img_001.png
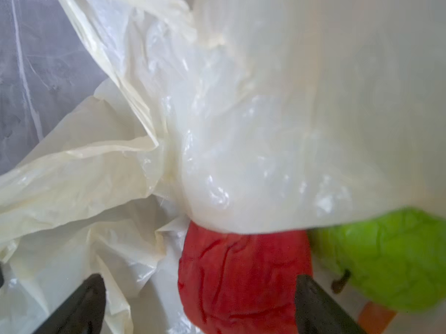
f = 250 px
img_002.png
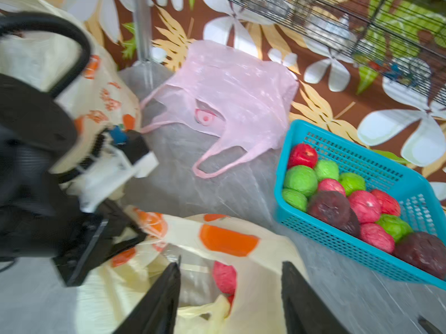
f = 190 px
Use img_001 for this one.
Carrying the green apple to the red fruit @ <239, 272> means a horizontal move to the left in the frame.
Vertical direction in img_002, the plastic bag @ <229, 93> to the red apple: down.
